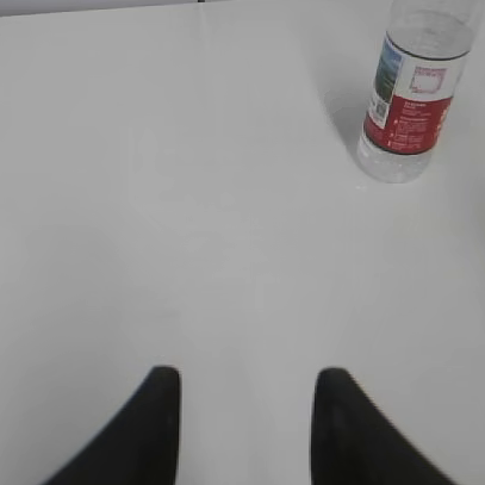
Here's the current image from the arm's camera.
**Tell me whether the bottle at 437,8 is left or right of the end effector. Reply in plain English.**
Hmm, right.

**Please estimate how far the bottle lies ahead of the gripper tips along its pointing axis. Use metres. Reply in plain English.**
Still 0.313 m.

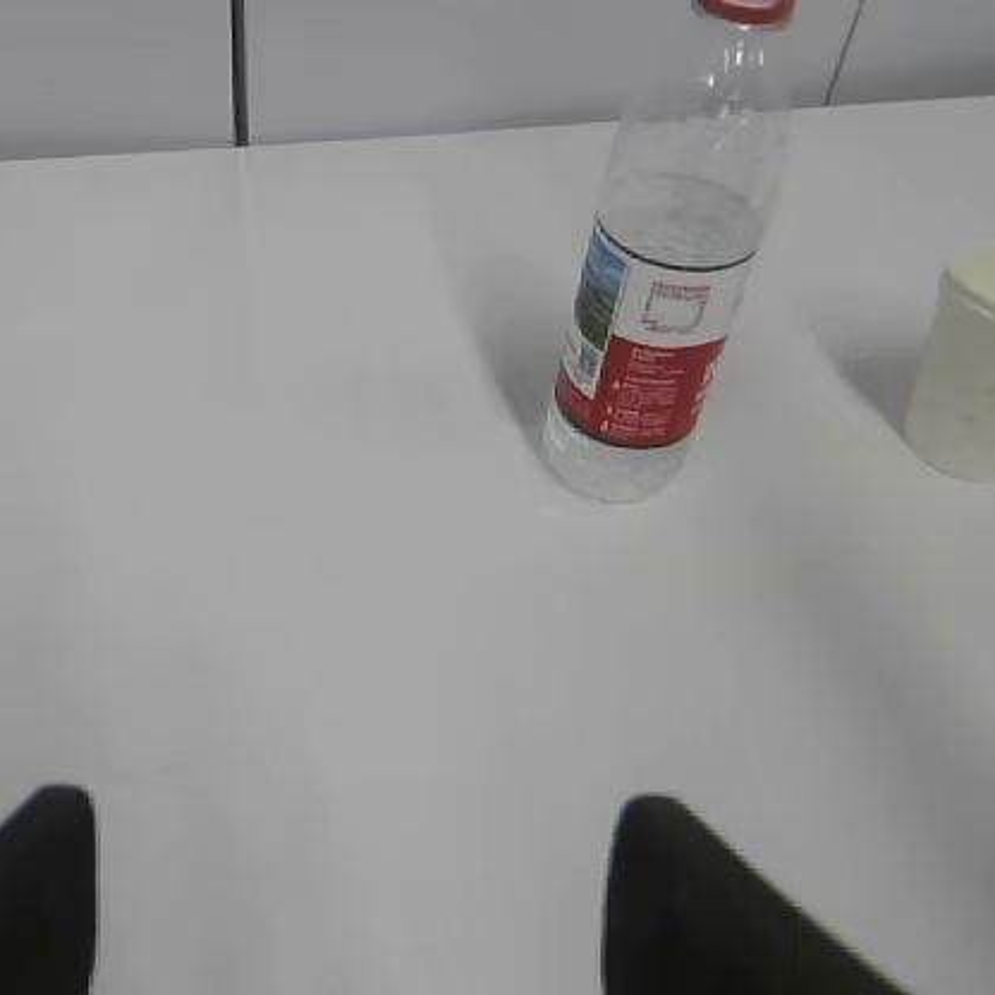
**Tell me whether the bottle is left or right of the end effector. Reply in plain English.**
Hmm, right.

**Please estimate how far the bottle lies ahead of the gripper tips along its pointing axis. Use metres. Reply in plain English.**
Still 0.321 m.

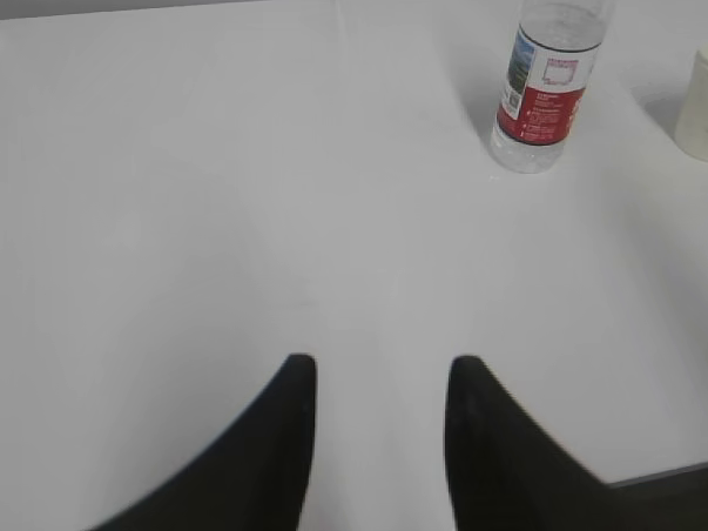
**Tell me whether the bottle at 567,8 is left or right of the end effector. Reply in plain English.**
Hmm, right.

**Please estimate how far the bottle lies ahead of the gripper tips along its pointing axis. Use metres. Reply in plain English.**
Still 0.314 m.

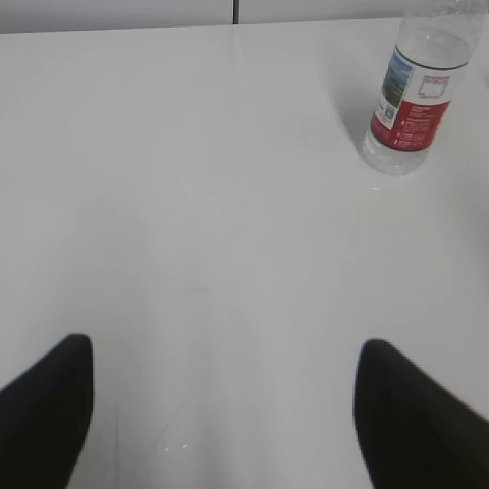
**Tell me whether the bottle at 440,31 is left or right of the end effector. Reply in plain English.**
Hmm, right.

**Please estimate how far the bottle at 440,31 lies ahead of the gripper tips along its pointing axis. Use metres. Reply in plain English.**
Still 0.309 m.

